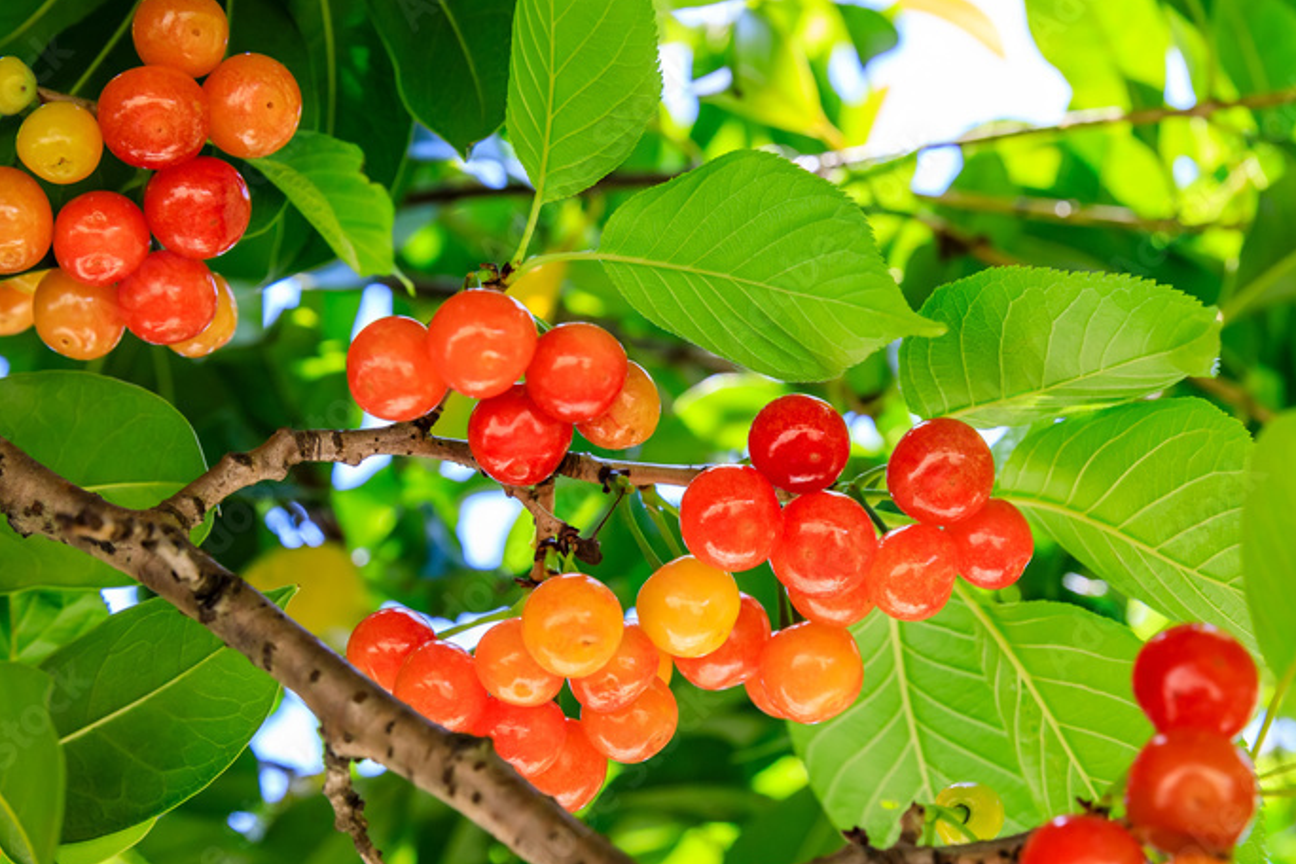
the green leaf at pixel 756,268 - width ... 0.04 m.
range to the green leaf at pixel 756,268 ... 0.31 m.
